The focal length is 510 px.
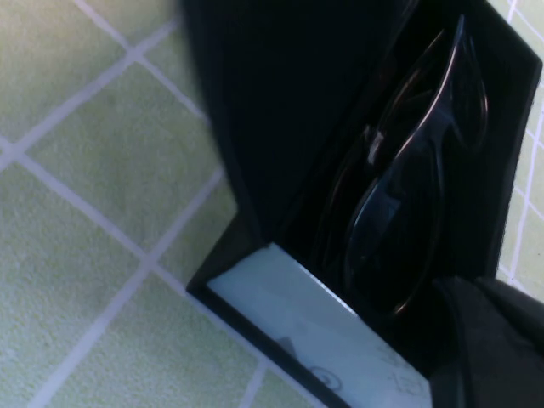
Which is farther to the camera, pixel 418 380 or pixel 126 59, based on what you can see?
pixel 126 59

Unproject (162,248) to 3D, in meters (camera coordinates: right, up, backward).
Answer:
(-0.027, -0.009, -0.129)

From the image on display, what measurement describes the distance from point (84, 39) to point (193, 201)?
0.170 feet

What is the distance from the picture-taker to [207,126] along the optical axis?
5.93 inches

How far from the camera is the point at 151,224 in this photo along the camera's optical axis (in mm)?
129

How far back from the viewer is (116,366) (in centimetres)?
11.2

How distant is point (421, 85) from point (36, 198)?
0.408 feet

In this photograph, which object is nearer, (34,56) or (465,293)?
(465,293)

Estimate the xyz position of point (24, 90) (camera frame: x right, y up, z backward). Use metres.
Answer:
(-0.058, 0.029, -0.124)

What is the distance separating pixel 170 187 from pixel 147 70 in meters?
0.036

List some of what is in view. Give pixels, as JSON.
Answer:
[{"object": "glasses", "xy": [399, 213]}]

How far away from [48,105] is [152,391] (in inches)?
2.84

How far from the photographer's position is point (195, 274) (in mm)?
130

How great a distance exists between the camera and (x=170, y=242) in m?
0.130

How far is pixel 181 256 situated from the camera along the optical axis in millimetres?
130

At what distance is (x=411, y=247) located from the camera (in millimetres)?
148

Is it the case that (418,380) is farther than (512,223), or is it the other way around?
(512,223)

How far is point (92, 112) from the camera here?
131 mm
